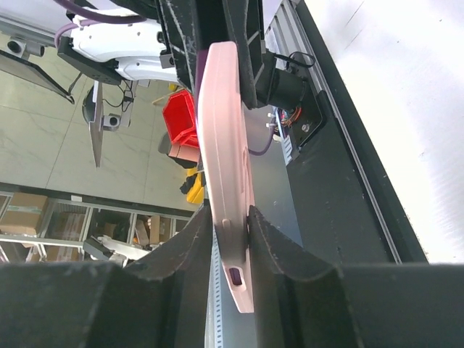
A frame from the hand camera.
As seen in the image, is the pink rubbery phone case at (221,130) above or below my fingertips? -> Above
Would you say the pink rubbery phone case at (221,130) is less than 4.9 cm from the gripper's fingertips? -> No
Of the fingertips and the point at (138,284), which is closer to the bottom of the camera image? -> The point at (138,284)
